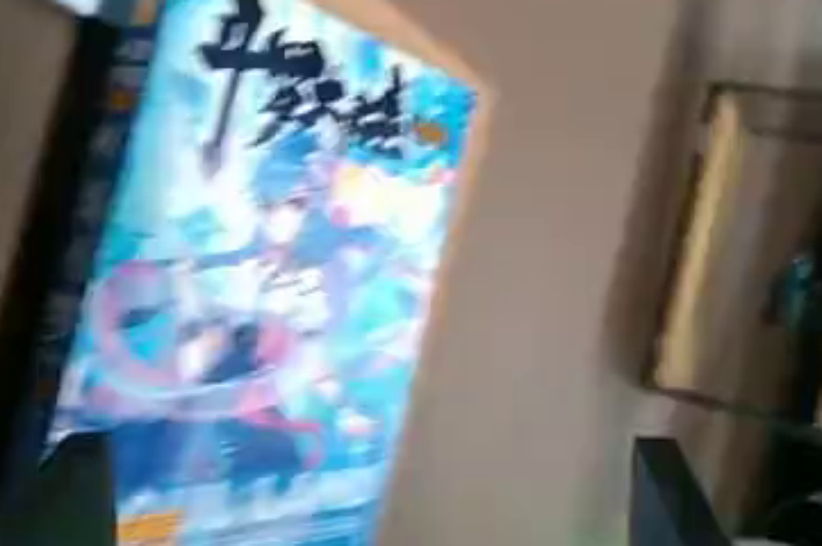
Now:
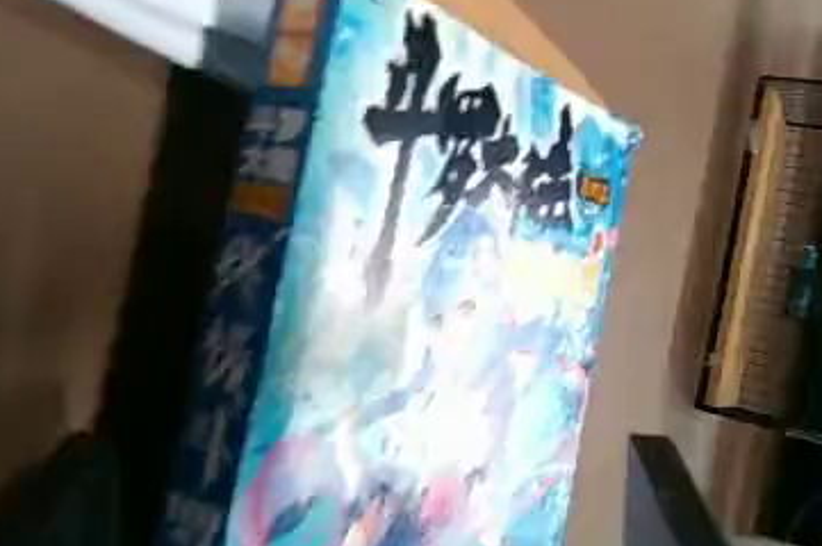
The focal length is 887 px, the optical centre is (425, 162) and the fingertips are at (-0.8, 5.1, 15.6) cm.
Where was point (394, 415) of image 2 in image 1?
[229, 268]
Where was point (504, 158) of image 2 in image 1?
[330, 96]
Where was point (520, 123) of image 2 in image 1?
[347, 72]
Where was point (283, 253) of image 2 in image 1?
[129, 134]
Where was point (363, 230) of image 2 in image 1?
[196, 128]
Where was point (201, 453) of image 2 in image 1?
[73, 266]
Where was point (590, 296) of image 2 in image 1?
[428, 219]
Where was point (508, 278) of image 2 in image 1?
[340, 188]
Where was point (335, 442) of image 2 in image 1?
[175, 274]
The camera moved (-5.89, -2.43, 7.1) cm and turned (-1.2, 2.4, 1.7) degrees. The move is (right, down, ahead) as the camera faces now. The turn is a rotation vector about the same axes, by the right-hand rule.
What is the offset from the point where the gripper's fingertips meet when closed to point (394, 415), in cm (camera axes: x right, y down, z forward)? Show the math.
Match in image 1: (229, 268)
Lens distortion: small
Corrected for the turn = (229, 268) rotated by (1.2, -2.4, -1.7) degrees = (193, 257)
Shift in x = 193 - 394 = -201 px
Pixels from centre = 193 - 425 = -232 px
Depth = (focal length * move right - pixels from centre * move ahead) / shift = (887 * (-5.89) - (-232) * 7.1) / (-201) = (-5224.43 - (-1647.2)) / (-201) = -3577.23 / (-201) = 17.8 cm
Right of the camera = (x - centre x) * depth / focal length = (394 - 425) * 17.8 / 887 = -0.6 cm
Down from the camera = (y - centre y) * depth / focal length = (415 - 162) * 17.8 / 887 = 5.1 cm
From the fingertips = (right, down, depth) - fingertips = (-0.6, 5.1, 17.8) - (-0.8, 5.1, 15.6) = (0.2, 0.0, 2.2) cm
If I closed now, would that point be between the fingertips? no
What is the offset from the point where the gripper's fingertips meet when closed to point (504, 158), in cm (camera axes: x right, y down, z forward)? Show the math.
Match in image 1: (330, 96)
Lens distortion: small
Corrected for the turn = (330, 96) rotated by (1.2, -2.4, -1.7) degrees = (290, 80)
Shift in x = 290 - 504 = -214 px
Pixels from centre = 290 - 425 = -135 px
Depth = (focal length * move right - pixels from centre * move ahead) / shift = (887 * (-5.89) - (-135) * 7.1) / (-214) = (-5224.43 - (-958.5)) / (-214) = -4265.93 / (-214) = 19.9 cm
Right of the camera = (x - centre x) * depth / focal length = (504 - 425) * 19.9 / 887 = 1.8 cm
Down from the camera = (y - centre y) * depth / focal length = (158 - 162) * 19.9 / 887 = -0.1 cm
From the fingertips = (right, down, depth) - fingertips = (1.8, -0.1, 19.9) - (-0.8, 5.1, 15.6) = (2.6, -5.2, 4.3) cm
If I closed now, would that point be between the fingertips? no
